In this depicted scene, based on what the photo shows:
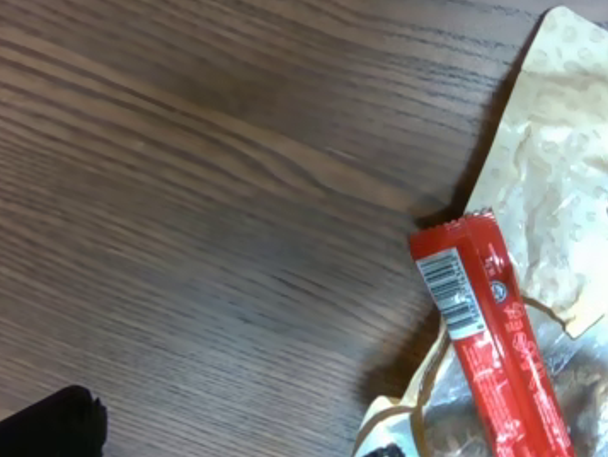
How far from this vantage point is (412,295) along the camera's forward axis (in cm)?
22.4

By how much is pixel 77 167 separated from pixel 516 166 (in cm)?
16.8

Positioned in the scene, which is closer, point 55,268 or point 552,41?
point 552,41

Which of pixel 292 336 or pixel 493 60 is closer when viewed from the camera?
pixel 493 60

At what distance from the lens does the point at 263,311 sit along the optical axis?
23.6 centimetres

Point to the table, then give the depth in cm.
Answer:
(179, 171), 22.3 cm

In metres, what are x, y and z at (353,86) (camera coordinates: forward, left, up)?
(0.203, -0.019, 0.052)

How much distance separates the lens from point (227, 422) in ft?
0.84

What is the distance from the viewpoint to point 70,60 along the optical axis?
21.7 centimetres

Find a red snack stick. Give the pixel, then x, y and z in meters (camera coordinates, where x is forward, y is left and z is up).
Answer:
(508, 374), at (0.194, -0.074, -0.053)

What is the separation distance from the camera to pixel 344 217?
0.22 m

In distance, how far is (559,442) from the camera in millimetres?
190

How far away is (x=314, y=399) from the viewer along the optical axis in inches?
9.66

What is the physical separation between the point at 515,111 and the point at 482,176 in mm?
26

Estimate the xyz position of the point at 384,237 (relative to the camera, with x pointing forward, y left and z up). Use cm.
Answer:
(21.9, -3.2, -0.4)

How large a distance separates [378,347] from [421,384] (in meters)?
0.03

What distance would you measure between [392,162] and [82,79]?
0.392 ft

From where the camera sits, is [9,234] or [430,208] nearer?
[430,208]

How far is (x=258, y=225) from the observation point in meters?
0.23
